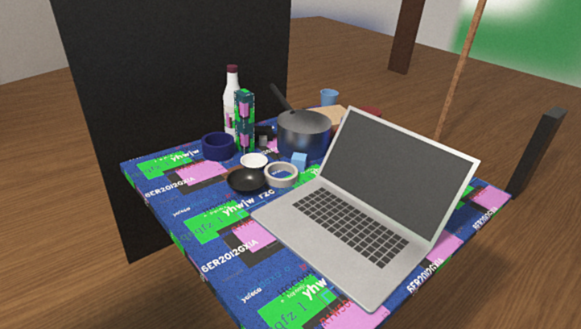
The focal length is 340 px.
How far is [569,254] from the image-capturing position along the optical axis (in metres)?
1.66

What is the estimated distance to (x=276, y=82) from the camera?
154.0 centimetres

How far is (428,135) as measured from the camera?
2.66 metres

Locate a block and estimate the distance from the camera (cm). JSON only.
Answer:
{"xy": [299, 161], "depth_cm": 96.0}

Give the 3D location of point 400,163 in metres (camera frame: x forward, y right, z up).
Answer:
(0.801, 0.262, 0.003)

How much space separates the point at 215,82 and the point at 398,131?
801 mm

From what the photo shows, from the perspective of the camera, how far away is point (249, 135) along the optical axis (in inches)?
40.02

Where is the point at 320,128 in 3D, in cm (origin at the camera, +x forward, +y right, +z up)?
(112.0, 10.0, 11.8)

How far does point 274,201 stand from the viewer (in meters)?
0.84

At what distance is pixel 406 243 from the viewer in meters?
0.75

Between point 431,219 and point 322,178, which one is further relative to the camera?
point 322,178

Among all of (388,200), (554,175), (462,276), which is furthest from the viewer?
(554,175)

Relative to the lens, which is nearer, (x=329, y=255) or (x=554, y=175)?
(x=329, y=255)

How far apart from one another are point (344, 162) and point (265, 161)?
231 mm

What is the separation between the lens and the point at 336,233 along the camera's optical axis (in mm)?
760

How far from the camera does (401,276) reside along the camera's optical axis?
26.38 inches

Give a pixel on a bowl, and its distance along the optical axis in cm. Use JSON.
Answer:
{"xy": [253, 160], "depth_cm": 100.5}

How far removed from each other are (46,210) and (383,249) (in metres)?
1.72

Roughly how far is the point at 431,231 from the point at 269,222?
0.36 metres
